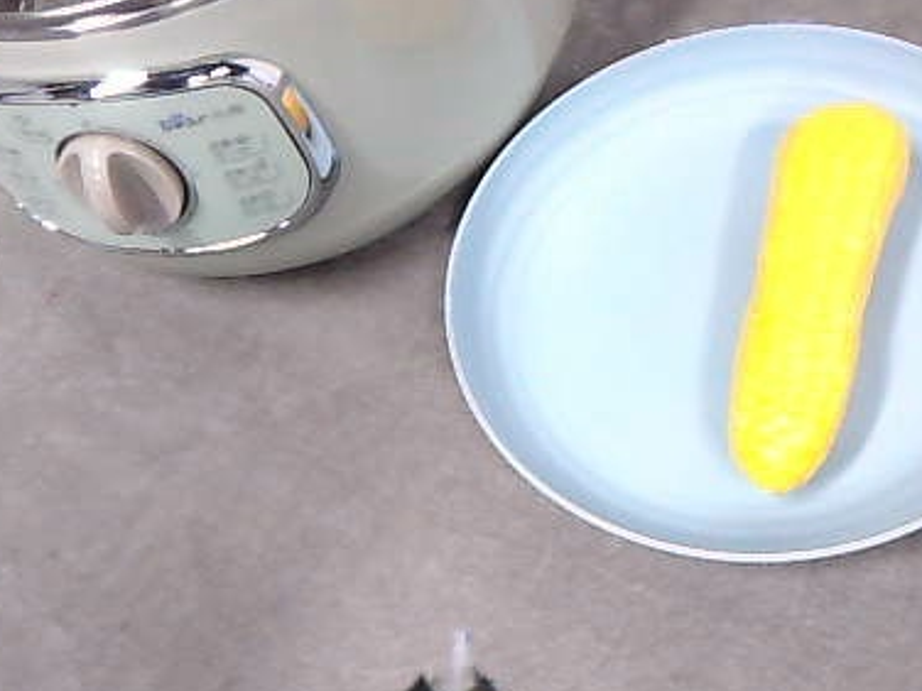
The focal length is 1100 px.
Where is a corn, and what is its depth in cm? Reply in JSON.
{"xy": [820, 292], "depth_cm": 33.3}
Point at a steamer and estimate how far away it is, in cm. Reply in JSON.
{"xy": [386, 77], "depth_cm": 34.2}
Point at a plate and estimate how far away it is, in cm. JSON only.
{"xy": [584, 317], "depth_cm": 38.3}
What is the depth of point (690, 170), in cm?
39.8
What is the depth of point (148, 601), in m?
0.380
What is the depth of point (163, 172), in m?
0.341
